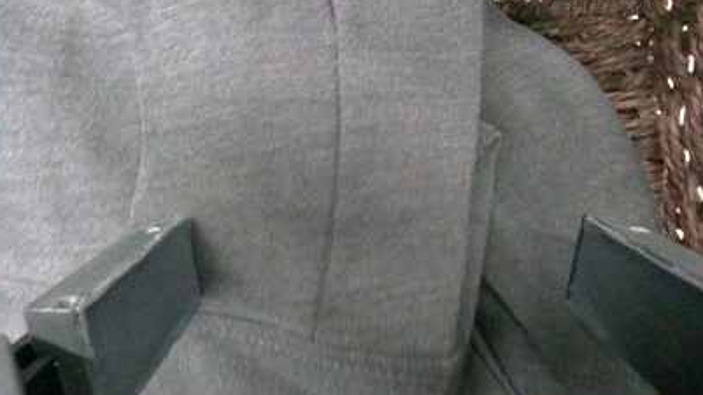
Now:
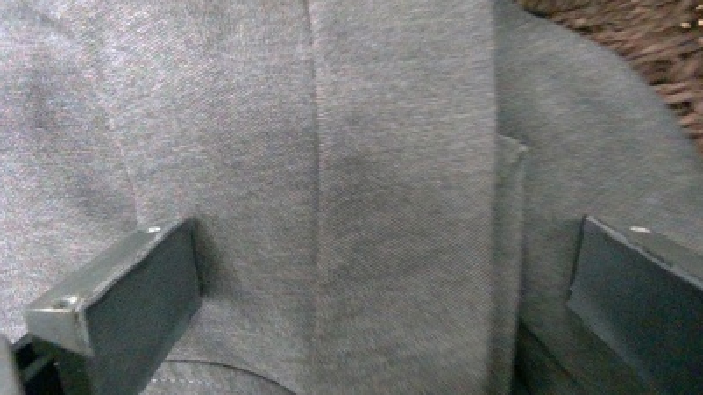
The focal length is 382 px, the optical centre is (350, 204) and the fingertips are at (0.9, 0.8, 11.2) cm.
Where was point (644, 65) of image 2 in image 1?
[602, 75]
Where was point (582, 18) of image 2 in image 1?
[556, 28]
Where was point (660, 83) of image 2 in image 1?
[614, 91]
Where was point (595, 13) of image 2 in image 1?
[567, 25]
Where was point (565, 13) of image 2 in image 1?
[542, 22]
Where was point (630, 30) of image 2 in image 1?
[594, 43]
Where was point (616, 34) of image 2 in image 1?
[582, 45]
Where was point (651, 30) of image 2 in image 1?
[611, 45]
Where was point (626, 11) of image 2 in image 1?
[593, 26]
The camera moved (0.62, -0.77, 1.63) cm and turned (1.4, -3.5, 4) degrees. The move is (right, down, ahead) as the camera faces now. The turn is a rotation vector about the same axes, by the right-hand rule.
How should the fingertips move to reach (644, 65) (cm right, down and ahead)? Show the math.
Match in image 1: (602, 75)
Lens distortion: small
With the camera's turn undone = (602, 75) rotated by (-1.4, 3.5, -4) degrees = (625, 61)
Disparity in x = 625 - 644 = -19 px
Pixels from centre = 625 - 350 = 275 px
Depth = (focal length * move right - pixels from centre * move ahead) / disparity = (382 * 0.62 - 275 * 1.63) / (-19) = (236.84 - 448.25) / (-19) = -211.41 / (-19) = 11.1 cm
Right of the camera = (x - centre x) * depth / focal length = (644 - 350) * 11.1 / 382 = 8.5 cm
Down from the camera = (y - centre y) * depth / focal length = (65 - 204) * 11.1 / 382 = -4.0 cm
Offset = (right, down, depth) - fingertips = (8.5, -4.0, 11.1) - (0.9, 0.8, 11.2) = (7.6, -4.8, -0.1) cm
Would closing now pinch that exact spot? no
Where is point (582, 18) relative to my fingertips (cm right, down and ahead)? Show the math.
Match in image 1: (556, 28)
Lens distortion: small
With the camera's turn undone = (556, 28) rotated by (-1.4, 3.5, -4) degrees = (572, 18)
Disparity in x = 572 - 582 = -10 px
Pixels from centre = 572 - 350 = 222 px
Depth = (focal length * move right - pixels from centre * move ahead) / disparity = (382 * 0.62 - 222 * 1.63) / (-10) = (236.84 - 361.86) / (-10) = -125.02 / (-10) = 12.5 cm
Right of the camera: about 7.7 cm
Down from the camera: about -6.2 cm
Offset = (right, down, depth) - fingertips = (7.7, -6.2, 12.5) - (0.9, 0.8, 11.2) = (6.8, -7.0, 1.3) cm
Would closing now pinch that exact spot? no
